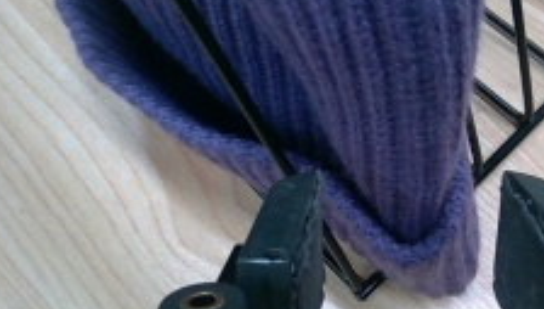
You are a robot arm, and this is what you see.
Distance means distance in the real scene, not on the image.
- spatial distance point (508, 81) to point (416, 305): 101 mm
- point-to-point distance point (467, 59)–point (421, 259): 55 mm
- point (333, 76) depth (from camera): 99 mm
- point (76, 137) distance from viewpoint: 227 mm
- point (418, 220) depth estimate: 122 mm
- point (508, 81) range from camera: 207 mm
